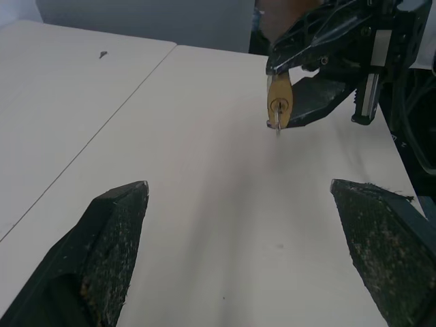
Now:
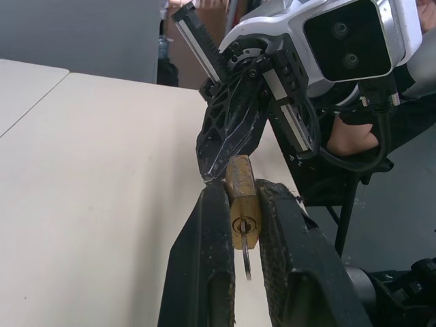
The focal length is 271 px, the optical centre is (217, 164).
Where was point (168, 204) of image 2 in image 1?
[268, 162]
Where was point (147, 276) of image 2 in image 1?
[251, 221]
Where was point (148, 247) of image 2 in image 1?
[251, 197]
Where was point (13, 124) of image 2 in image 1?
[135, 89]
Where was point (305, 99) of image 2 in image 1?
moved
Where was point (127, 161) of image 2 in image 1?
[230, 122]
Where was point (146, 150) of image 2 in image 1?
[247, 113]
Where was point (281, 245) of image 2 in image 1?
on the gripper
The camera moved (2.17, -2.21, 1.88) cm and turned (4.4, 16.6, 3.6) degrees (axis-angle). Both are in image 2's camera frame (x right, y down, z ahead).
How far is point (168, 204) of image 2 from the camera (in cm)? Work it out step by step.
In image 1: (268, 162)
Lens distortion: small
Corrected for the turn = (268, 162) rotated by (-4.4, -16.6, -3.6) degrees = (189, 182)
Disparity in y = 182 - 204 = -22 px
Pixels from centre = 182 - 164 = 18 px
Depth = (focal length * move down - pixels from centre * move ahead) / disparity = (271 * (-2.21) - 18 * 1.88) / (-22) = (-598.91 - 33.84) / (-22) = -632.75 / (-22) = 28.8 cm
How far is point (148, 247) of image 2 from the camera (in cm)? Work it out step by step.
In image 1: (251, 197)
Lens distortion: small
Corrected for the turn = (251, 197) rotated by (-4.4, -16.6, -3.6) degrees = (175, 219)
Disparity in y = 219 - 247 = -28 px
Pixels from centre = 219 - 164 = 55 px
Depth = (focal length * move down - pixels from centre * move ahead) / disparity = (271 * (-2.21) - 55 * 1.88) / (-28) = (-598.91 - 103.4) / (-28) = -702.31 / (-28) = 25.1 cm
